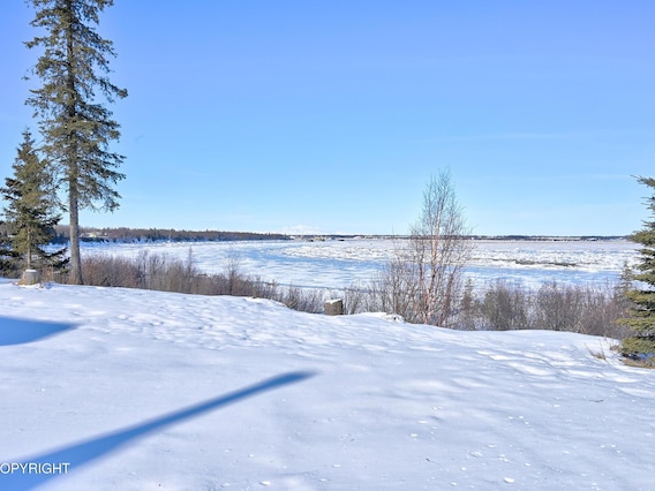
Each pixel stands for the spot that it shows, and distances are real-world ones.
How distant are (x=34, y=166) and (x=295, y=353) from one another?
14.1m

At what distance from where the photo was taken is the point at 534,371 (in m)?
6.45

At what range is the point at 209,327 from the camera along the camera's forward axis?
8.65m

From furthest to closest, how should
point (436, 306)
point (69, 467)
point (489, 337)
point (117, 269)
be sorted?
point (117, 269)
point (436, 306)
point (489, 337)
point (69, 467)

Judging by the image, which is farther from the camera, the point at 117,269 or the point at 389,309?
the point at 117,269

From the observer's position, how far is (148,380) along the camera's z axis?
198 inches

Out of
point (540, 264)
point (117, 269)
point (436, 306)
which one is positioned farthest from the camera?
point (540, 264)

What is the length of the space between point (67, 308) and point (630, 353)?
436 inches

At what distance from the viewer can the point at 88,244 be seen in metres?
73.2

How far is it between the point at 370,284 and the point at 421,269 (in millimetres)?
10012

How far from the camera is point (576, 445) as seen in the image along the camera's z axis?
385cm

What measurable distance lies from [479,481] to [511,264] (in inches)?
1937

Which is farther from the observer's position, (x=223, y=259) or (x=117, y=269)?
(x=223, y=259)

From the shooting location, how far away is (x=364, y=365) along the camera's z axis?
6326mm

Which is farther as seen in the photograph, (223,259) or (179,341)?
(223,259)

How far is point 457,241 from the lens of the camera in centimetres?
2030

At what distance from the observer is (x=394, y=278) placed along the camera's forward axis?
21.5m

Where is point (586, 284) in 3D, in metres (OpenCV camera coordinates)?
(17.15, 2.57, 29.55)

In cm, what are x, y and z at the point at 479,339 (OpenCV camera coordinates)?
(317, 197, 926)

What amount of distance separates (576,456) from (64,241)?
292ft

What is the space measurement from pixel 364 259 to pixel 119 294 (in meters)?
45.1

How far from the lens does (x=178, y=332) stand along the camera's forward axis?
8.04 meters

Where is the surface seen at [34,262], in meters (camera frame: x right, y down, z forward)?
(-15.46, 0.89, 22.48)
